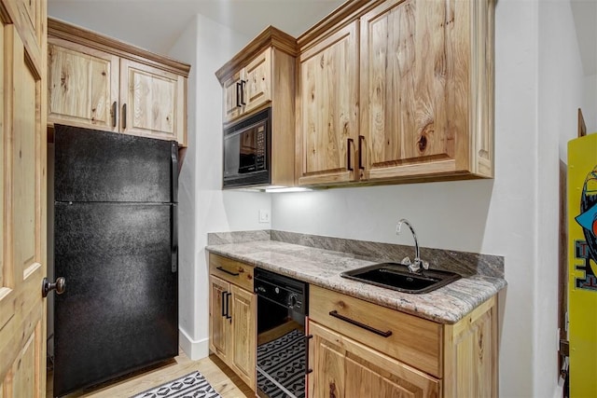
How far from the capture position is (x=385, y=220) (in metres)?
1.81

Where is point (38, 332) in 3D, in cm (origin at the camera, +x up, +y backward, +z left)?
(-47, -101, 91)

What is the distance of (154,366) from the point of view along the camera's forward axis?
2.23 m

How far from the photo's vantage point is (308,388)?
1.45 m

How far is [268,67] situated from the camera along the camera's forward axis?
76.2 inches

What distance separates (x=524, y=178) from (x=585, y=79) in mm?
3250

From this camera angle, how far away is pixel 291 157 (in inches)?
78.7

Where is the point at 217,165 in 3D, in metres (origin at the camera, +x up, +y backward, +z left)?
(0.29, -2.47, 0.69)

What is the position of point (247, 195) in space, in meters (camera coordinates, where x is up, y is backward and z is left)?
(0.03, -2.62, 0.46)

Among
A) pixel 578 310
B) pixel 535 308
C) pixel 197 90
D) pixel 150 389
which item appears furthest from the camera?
pixel 197 90

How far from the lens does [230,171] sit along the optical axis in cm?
235

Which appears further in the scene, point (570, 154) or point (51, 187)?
point (51, 187)

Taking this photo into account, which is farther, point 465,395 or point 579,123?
point 579,123

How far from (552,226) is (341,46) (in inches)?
61.1

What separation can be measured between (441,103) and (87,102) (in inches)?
90.2

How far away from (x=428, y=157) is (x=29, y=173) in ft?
4.93

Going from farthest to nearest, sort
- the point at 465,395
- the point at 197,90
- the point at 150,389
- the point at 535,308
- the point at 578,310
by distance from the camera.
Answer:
the point at 197,90 → the point at 150,389 → the point at 578,310 → the point at 535,308 → the point at 465,395

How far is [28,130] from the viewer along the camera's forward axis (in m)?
0.92

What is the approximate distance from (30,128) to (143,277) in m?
1.42

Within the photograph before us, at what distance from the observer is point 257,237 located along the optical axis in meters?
2.66

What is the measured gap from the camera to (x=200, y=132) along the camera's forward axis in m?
2.35

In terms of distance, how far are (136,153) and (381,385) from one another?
2048 millimetres
